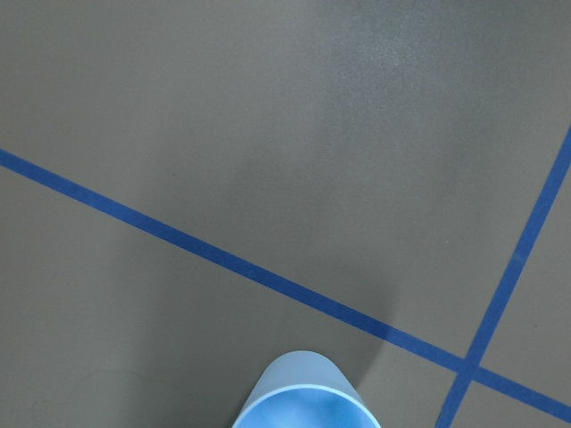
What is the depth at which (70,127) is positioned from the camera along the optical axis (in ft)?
0.880

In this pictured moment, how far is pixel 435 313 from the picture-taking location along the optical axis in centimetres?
26.4

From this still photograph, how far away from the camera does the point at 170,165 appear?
0.267 metres

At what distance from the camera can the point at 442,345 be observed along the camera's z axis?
0.265 meters

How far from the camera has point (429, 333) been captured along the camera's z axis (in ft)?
0.869

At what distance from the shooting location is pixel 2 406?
0.272 metres

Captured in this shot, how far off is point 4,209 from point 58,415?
0.461ft

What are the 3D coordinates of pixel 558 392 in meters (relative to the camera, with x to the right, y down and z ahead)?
(0.176, 0.116, 0.263)

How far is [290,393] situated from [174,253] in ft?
0.386

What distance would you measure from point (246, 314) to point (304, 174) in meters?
0.098

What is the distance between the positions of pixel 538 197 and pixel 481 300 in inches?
2.97

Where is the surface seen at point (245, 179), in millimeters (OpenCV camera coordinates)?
(-26, -21, 266)

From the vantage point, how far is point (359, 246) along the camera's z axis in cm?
26.5

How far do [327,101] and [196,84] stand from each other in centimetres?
8.5

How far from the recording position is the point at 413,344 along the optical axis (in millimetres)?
265

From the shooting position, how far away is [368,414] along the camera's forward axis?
0.604ft

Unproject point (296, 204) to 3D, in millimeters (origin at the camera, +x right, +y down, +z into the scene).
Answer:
(7, -5, 266)

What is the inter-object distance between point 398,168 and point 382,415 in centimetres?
16.0
